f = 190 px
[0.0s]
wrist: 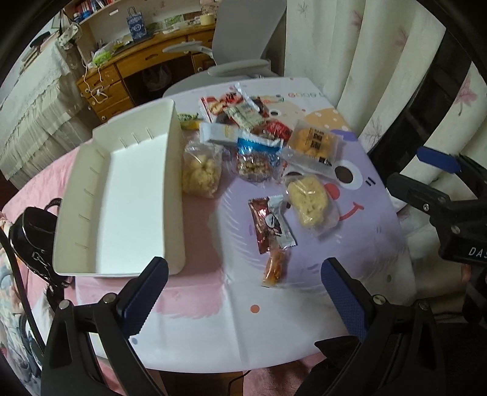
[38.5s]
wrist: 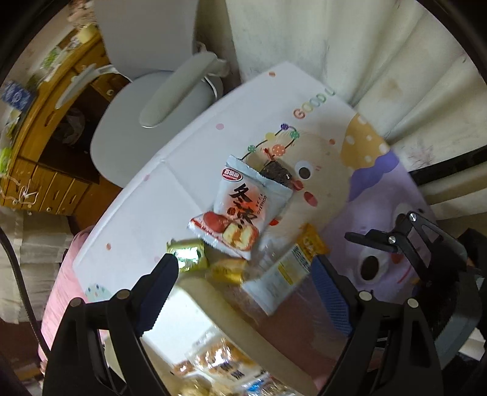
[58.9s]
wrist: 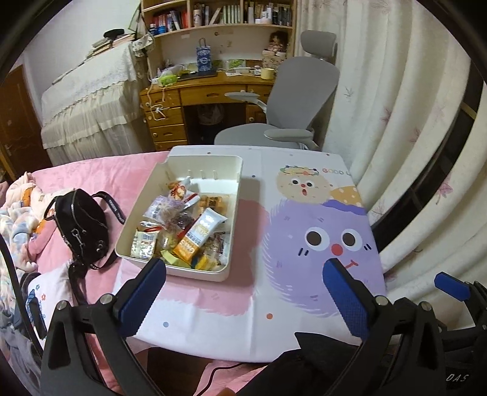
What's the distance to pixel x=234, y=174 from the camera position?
539 millimetres

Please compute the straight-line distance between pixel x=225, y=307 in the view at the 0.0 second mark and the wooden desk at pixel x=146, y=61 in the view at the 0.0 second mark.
1343 millimetres

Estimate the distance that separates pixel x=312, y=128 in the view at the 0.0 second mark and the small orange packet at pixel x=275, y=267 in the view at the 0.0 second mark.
250 millimetres

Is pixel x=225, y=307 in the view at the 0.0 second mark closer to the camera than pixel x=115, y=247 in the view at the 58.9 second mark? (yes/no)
yes

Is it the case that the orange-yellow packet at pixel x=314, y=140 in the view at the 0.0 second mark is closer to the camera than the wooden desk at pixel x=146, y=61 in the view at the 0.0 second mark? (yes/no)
yes

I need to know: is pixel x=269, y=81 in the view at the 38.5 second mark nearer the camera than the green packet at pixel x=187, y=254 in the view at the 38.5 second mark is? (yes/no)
no

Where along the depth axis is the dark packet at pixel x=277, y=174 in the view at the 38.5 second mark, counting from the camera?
248 millimetres

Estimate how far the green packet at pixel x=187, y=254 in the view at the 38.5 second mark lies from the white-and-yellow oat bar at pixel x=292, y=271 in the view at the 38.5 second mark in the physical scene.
142 millimetres

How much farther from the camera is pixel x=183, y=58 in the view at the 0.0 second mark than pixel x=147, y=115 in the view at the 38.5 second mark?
871 millimetres

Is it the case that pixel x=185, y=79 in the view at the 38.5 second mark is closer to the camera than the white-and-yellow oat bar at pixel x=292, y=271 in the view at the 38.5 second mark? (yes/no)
no

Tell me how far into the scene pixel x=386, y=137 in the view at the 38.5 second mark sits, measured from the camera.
258 millimetres

